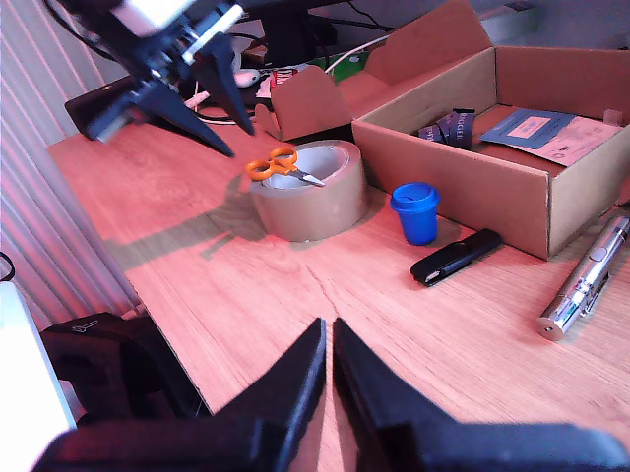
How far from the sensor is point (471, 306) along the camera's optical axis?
0.295m

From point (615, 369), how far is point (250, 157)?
1.541ft

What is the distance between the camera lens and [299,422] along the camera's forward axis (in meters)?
0.082

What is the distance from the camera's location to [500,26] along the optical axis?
62.0 centimetres

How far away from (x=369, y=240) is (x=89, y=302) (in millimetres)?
1123

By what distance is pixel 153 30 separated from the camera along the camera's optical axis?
293 mm

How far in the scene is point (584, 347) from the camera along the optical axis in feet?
0.821

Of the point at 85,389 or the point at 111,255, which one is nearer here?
the point at 111,255

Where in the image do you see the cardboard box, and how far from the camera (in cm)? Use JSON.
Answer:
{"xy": [464, 176], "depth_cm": 32.8}

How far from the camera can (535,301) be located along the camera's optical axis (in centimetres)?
28.4

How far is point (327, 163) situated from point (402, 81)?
265 millimetres

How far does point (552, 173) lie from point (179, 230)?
36.7 centimetres

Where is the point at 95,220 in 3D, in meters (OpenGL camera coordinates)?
(-0.284, 0.019, -0.568)

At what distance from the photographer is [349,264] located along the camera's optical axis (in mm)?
363

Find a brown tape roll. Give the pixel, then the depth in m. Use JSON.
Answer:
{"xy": [310, 203], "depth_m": 0.377}

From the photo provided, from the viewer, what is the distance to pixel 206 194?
1.774ft

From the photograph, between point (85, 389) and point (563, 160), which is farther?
point (85, 389)

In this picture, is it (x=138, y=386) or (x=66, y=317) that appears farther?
(x=66, y=317)

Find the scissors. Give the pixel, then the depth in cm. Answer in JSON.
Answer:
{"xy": [276, 165], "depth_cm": 41.9}

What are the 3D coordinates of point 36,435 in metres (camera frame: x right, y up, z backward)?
(-0.191, -0.135, -0.302)
